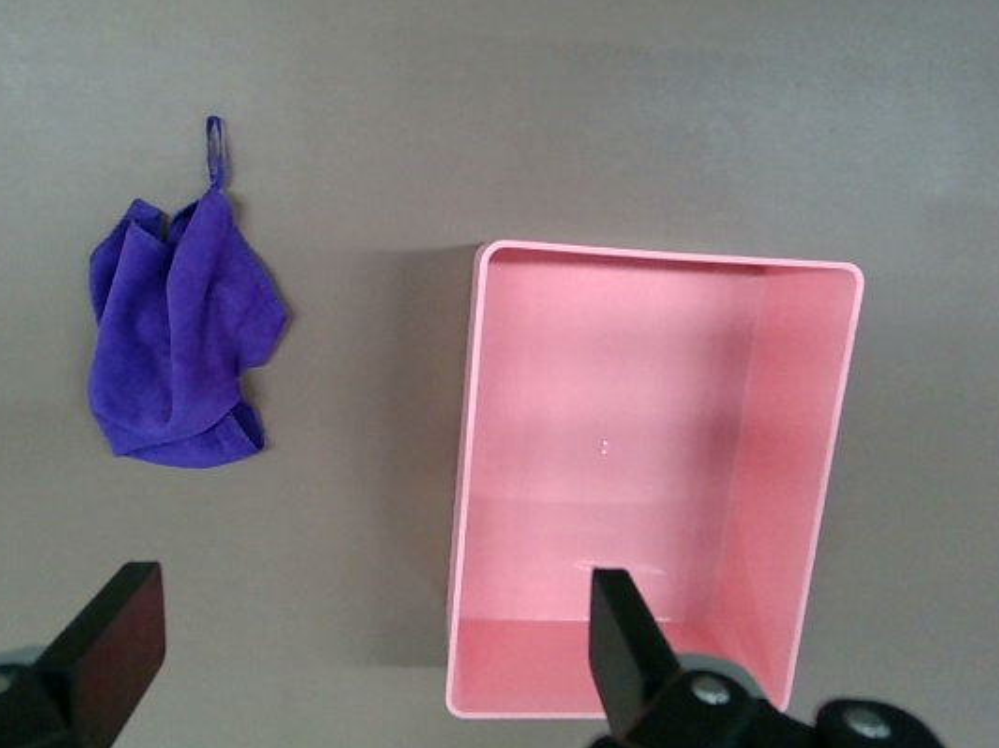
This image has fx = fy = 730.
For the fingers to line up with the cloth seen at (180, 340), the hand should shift 157 millimeters to the left.
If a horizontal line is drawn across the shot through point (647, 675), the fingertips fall above it.
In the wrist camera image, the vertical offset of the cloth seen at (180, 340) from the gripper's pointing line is 6 millimeters up.
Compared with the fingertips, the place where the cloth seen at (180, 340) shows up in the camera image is higher.
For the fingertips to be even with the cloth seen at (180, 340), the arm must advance 333 millimeters.
